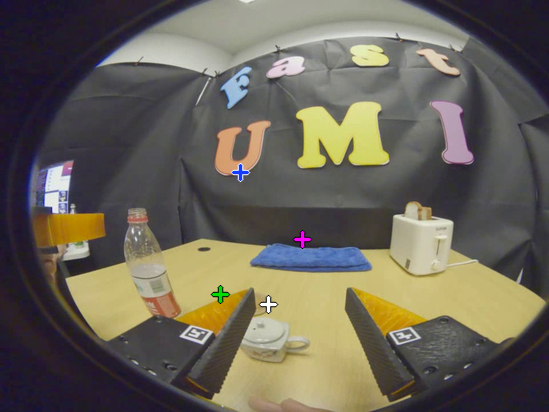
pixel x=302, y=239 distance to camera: 794 millimetres
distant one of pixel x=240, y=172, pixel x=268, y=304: Pixel x=240, y=172
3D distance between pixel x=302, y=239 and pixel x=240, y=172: 478 millimetres
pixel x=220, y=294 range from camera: 396 millimetres
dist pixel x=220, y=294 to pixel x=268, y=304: 131 millimetres
